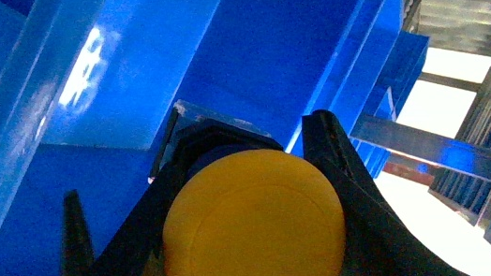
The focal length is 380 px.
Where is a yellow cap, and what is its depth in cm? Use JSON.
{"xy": [255, 231], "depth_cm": 7.4}
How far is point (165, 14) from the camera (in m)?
0.39
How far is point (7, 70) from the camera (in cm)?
12.2
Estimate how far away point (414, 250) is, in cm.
6.8
